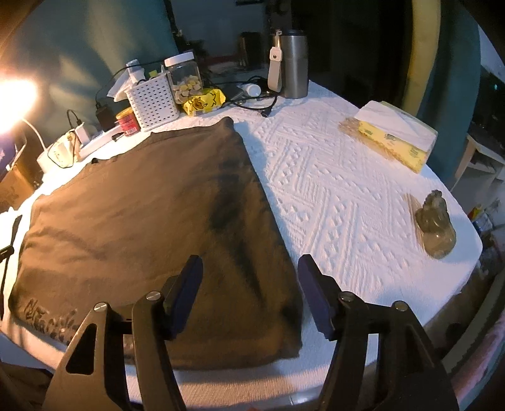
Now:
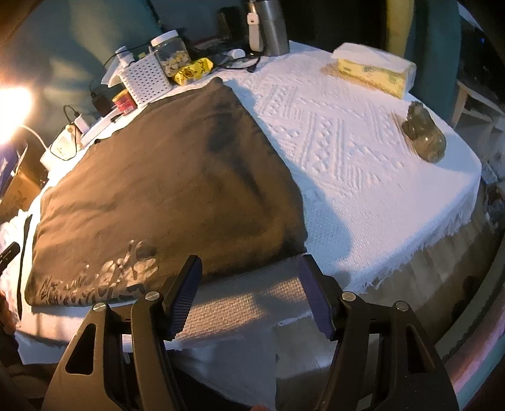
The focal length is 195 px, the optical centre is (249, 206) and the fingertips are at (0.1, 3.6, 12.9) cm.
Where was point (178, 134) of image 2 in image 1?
[178, 190]
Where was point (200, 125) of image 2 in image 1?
[202, 187]
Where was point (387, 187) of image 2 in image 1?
[388, 291]
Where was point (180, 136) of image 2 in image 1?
[179, 194]
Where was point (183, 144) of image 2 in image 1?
[181, 210]
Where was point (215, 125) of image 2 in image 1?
[219, 192]
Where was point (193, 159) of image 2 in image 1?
[191, 237]
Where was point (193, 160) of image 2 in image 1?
[191, 237]
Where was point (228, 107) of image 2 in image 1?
[235, 166]
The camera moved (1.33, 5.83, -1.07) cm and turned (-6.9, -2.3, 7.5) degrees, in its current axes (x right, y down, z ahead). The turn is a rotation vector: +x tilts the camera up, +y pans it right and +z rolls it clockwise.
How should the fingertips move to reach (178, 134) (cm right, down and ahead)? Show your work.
Match in image 1: (178, 190)
Lens distortion: too large to triangulate
Depth by eye ≈ 22.5 cm
Right of the camera ≈ -9.0 cm
Down from the camera ≈ -9.1 cm
Offset = (right, down, depth) − fingertips = (-9.0, -9.1, 22.5) − (0.1, 3.6, 12.9) = (-9.1, -12.7, 9.6) cm
Is that point where the fingertips would close? no
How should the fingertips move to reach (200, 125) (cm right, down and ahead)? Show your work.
Match in image 1: (202, 187)
Lens distortion: too large to triangulate
Depth by eye ≈ 22.1 cm
Right of the camera ≈ -6.1 cm
Down from the camera ≈ -9.9 cm
Offset = (right, down, depth) − fingertips = (-6.1, -9.9, 22.1) − (0.1, 3.6, 12.9) = (-6.2, -13.5, 9.2) cm
Is that point where the fingertips would close? no
